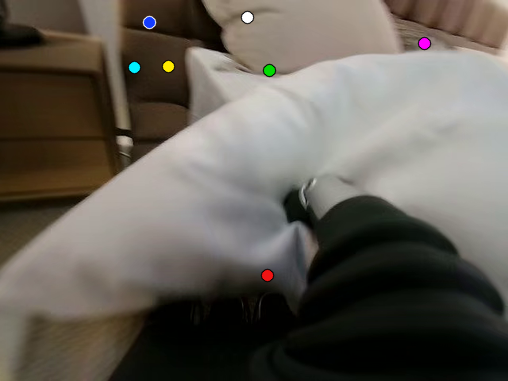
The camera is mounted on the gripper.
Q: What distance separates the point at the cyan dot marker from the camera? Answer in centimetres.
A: about 75.0 cm
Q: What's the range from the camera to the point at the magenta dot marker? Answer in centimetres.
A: about 78.9 cm
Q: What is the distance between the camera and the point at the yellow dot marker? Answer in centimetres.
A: about 76.4 cm
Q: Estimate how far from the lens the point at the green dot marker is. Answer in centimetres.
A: about 59.9 cm
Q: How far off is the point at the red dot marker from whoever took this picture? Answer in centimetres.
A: about 7.6 cm
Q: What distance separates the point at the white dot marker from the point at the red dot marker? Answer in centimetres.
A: about 70.0 cm
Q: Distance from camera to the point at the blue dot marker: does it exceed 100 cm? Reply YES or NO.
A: NO
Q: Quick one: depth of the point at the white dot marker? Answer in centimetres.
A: about 60.3 cm
